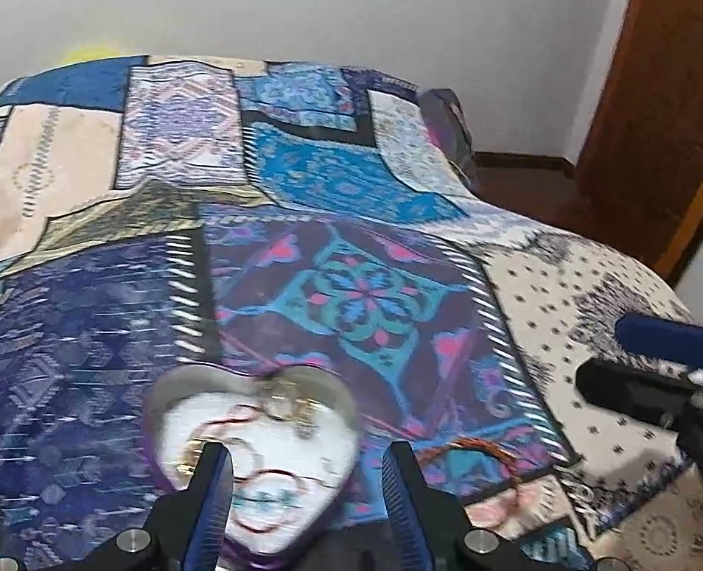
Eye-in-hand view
- Is the surface at column 82, row 30 at less than 70 cm from the camera?
- Nope.
- Compare the depth of the surface at column 181, row 312 and the surface at column 350, row 86. Which is farther?
- The more distant is the surface at column 350, row 86.
- Does the camera see the surface at column 343, row 175 from a shorter distance than the surface at column 104, row 317?
- Nope.
- How far away does the surface at column 406, row 124 sit from the point where this was shot?
- The camera is 76.5 cm from the surface at column 406, row 124.
- How much distance separates the camera from the surface at column 335, row 353?
- Depth: 26.2 cm.
